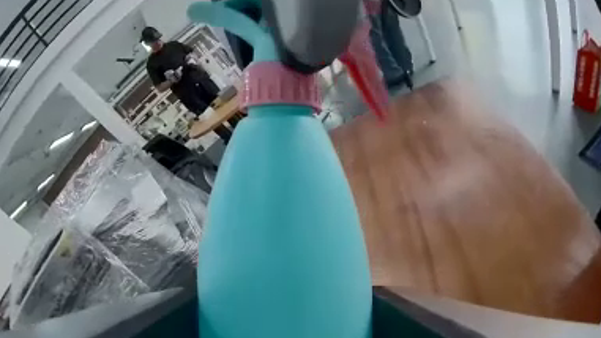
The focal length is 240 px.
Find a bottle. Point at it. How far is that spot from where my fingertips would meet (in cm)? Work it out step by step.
Where the fingertips would meet: pixel (302, 281), depth ≈ 11.0 cm
Bottle: pixel (284, 272), depth ≈ 6.3 cm
Forward = object depth − fingertip depth = 6.3 − 11.0 = -4.7 cm
Right of the fingertips ≈ -0.8 cm
Down from the fingertips ≈ -2.5 cm
Straight-line distance = √(forward² + right² + down²) = √((-4.7)² + (-0.8)² + (-2.5)²) = 5.4 cm
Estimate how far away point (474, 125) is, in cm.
31.9
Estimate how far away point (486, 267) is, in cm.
19.6
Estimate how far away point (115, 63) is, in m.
3.310
